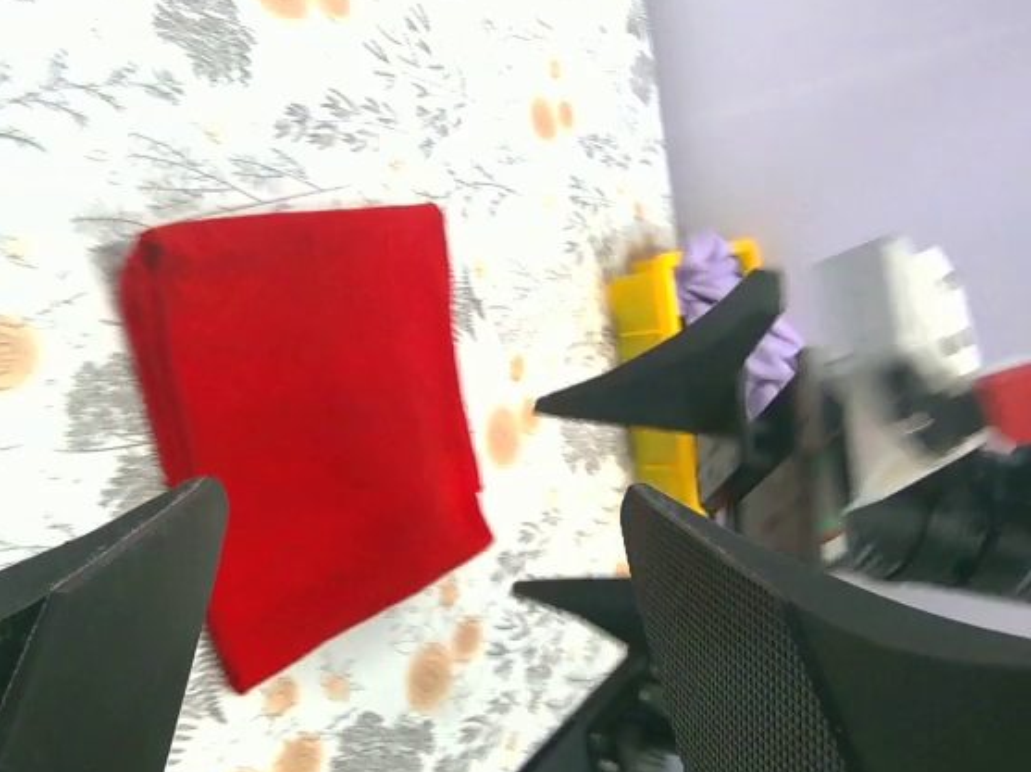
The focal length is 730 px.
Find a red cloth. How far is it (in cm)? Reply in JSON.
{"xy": [293, 330], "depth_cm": 38.1}
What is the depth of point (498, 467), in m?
0.519
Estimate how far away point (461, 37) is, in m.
0.510
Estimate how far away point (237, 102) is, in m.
0.367
